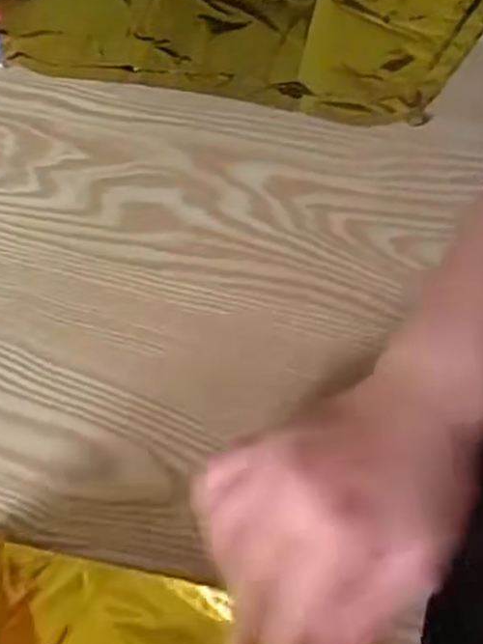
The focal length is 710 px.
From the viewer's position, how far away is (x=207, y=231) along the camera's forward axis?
47.3cm

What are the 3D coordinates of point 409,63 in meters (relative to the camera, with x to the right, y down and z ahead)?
(0.135, -0.208, 0.550)

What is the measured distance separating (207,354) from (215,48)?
293mm

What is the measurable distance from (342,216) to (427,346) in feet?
0.516

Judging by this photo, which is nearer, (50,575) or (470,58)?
(50,575)

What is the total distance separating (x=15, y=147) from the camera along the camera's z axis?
514 millimetres

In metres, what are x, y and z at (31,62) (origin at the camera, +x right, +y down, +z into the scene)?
(-0.180, -0.221, 0.570)

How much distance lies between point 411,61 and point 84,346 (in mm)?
344

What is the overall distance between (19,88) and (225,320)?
0.283 meters

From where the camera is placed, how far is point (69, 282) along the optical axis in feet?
1.506

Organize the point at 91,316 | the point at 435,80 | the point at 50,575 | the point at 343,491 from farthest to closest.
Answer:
the point at 435,80, the point at 91,316, the point at 50,575, the point at 343,491

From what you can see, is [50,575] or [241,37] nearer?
[50,575]

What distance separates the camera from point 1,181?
1.652 ft

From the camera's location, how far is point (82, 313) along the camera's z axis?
1.467ft

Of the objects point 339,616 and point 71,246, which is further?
point 71,246

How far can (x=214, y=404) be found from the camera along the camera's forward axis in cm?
41.0

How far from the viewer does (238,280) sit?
1.481ft

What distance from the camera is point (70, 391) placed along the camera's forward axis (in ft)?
1.390

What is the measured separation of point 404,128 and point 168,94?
185 mm

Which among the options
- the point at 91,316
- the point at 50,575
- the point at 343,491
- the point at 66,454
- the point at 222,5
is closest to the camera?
the point at 343,491

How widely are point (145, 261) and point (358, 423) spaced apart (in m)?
0.206

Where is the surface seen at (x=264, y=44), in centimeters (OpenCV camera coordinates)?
(2.0, -23.5, 57.4)

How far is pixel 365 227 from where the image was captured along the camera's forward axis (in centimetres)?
46.7
